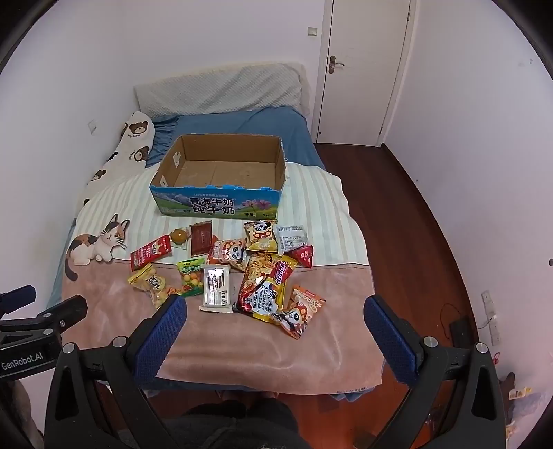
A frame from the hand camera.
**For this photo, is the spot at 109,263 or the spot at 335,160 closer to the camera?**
the spot at 109,263

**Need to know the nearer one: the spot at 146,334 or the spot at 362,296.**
the spot at 146,334

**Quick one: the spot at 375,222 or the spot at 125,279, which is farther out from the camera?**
the spot at 375,222

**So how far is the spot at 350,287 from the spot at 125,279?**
57.8 centimetres

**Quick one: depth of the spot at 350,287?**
48.1 centimetres

